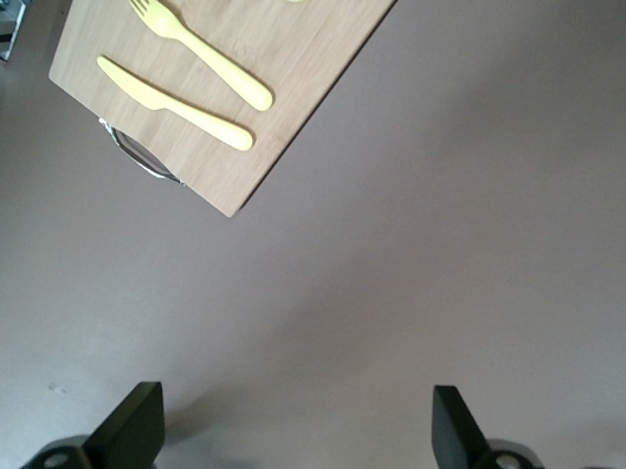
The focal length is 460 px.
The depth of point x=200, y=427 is 0.72 m.
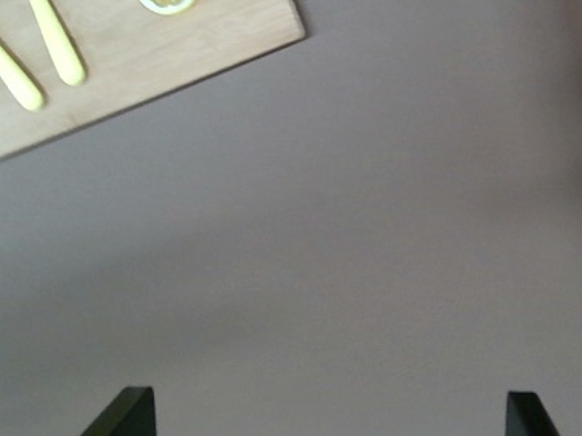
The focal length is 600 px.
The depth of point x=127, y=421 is 0.14 m.
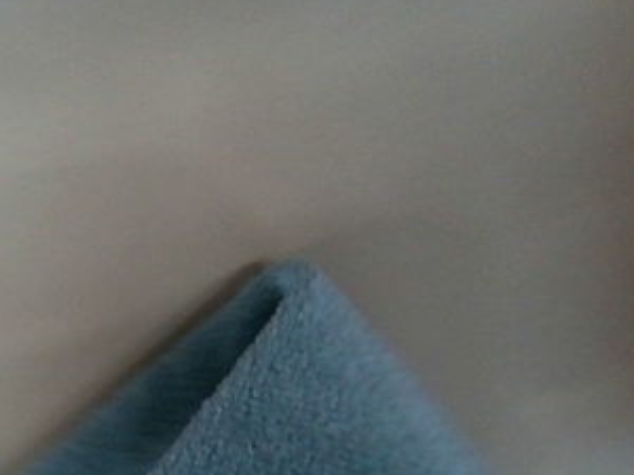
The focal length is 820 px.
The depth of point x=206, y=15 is 0.18 m.
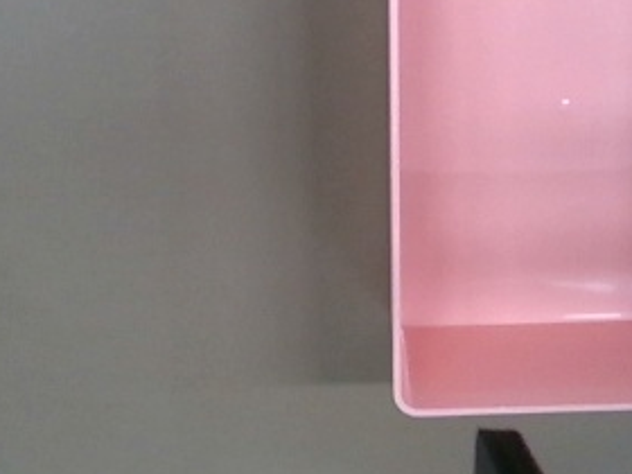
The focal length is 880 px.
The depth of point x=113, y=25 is 0.55 m.
